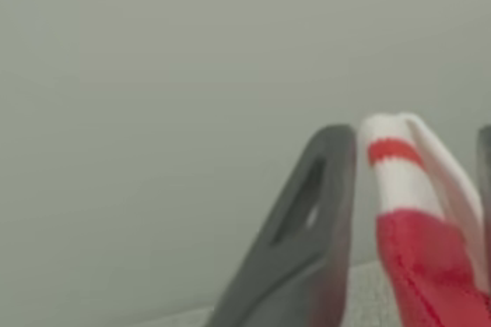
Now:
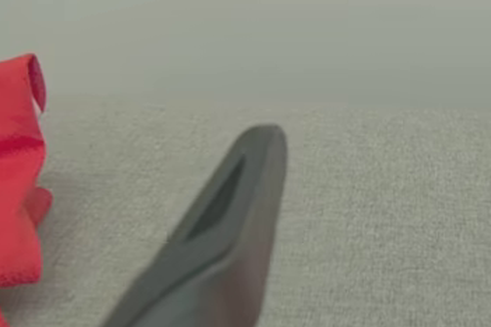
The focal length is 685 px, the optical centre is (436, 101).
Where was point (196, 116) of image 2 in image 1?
out of view
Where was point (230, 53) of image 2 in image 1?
[144, 199]
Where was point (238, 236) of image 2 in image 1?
on the gripper
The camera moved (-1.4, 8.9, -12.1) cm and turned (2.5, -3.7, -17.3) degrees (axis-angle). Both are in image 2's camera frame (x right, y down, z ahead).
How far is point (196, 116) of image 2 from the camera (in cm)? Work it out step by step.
Same point in image 1: out of view, so can't triangulate
Estimated depth ≈ 40.9 cm
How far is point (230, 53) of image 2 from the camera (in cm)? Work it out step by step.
Same point in image 1: (144, 199)
Lens distortion: small
With the camera's turn undone = (144, 199) rotated by (-2.5, 3.7, 17.3) degrees = (173, 143)
Shift in y = 143 - 53 = 90 px
Pixels from centre = 143 - 101 = 42 px
Depth = (focal length * move down - pixels from centre * move ahead) / shift = (685 * 8.9 - 42 * (-12.1)) / 90 = (6096.5 - (-508.2)) / 90 = 6604.7 / 90 = 73.4 cm
